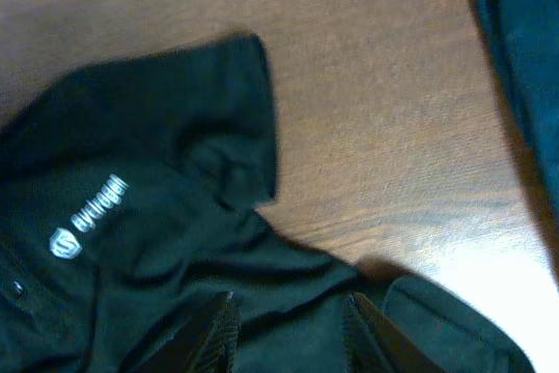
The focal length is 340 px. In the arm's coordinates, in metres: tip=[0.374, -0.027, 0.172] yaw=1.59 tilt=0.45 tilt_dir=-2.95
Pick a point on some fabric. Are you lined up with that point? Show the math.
Fabric: at (555, 37)
Where the gripper would land: (308, 231)
Offset right in the picture: about 0.180 m
Offset up in the picture: about 0.147 m
Picture right, in the arm's axes = (cos(yaw), sin(yaw)) = (cos(1.59), sin(1.59)) = (-0.019, 1.000)
Picture up, in the arm's axes = (-sin(yaw), cos(yaw)) = (-1.000, -0.019)
Move = offset right * picture right + offset up * picture up = 0.180 * (-0.019, 1.000) + 0.147 * (-1.000, -0.019) = (-0.150, 0.177) m
Goal = tip + move = (0.374, -0.027) + (-0.150, 0.177) = (0.224, 0.150) m
Length of the move = sqrt((-0.150)^2 + 0.177^2) = 0.232 m
Lined up (within 0.02 m)? 0.232 >= 0.02, so no
